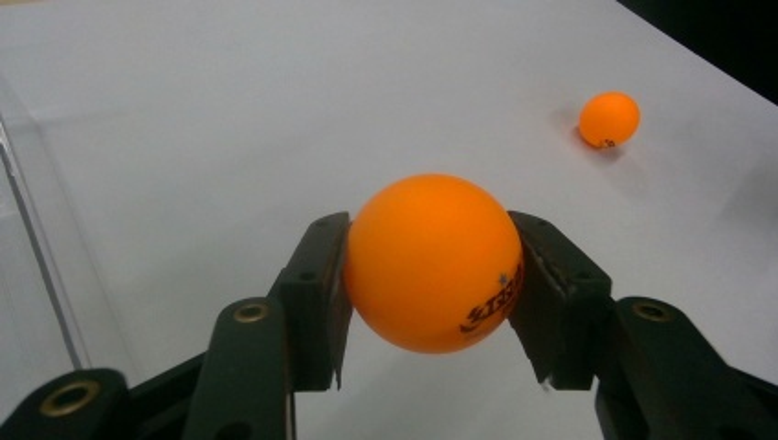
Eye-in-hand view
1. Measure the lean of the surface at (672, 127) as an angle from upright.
about 90 deg
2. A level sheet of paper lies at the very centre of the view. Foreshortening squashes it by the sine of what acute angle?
about 55 deg
